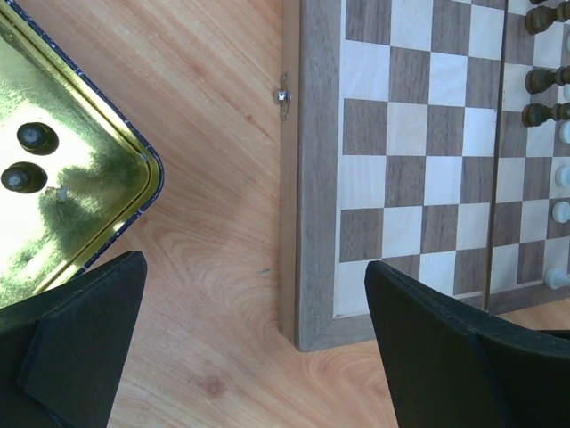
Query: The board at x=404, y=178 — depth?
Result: around 0.238 meters
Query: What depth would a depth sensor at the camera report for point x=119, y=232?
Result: around 0.146 meters
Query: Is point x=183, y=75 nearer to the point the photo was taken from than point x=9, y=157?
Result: no
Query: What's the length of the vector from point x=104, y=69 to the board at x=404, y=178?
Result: around 0.177 meters
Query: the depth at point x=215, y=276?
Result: around 0.219 meters
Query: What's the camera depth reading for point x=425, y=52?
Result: around 0.233 meters
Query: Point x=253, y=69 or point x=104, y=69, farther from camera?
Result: point x=253, y=69
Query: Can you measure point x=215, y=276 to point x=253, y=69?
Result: around 0.119 meters
